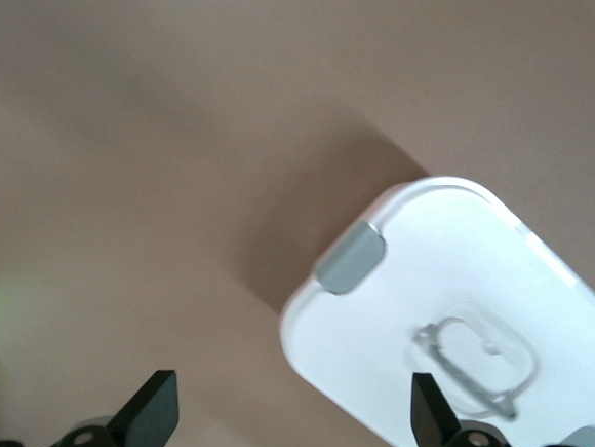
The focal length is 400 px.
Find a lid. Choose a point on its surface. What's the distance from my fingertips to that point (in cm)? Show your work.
Where the fingertips would meet: at (294, 393), depth ≈ 16.4 cm
Lid: at (437, 285), depth ≈ 34.5 cm
Forward = object depth − fingertip depth = 34.5 − 16.4 = 18.1 cm
Right of the fingertips ≈ 11.3 cm
Down from the fingertips ≈ -2.6 cm
Distance = √(forward² + right² + down²) = √(18.1² + 11.3² + (-2.6)²) = 21.5 cm
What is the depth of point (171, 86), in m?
0.440
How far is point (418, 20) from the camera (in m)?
0.416
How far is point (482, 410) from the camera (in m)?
0.391
